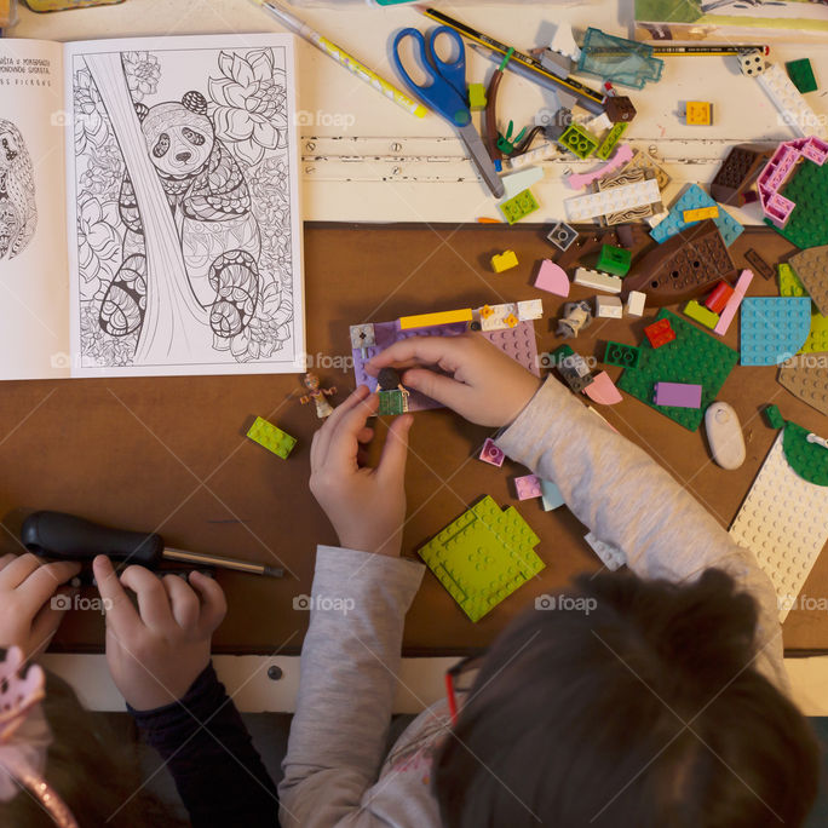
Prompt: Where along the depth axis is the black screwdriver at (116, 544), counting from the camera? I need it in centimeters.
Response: The camera is 57.4 cm from the black screwdriver at (116, 544).

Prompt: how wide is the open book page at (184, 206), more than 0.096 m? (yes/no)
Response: Yes

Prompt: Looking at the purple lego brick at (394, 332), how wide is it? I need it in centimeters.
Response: 5.3 cm, roughly.

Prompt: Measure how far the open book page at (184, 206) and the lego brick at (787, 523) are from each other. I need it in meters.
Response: It comes to 0.444 m.

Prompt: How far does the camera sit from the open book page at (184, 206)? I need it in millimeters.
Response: Roughly 586 mm from the viewpoint.

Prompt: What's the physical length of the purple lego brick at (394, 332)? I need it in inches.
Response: 4.8 in or so.

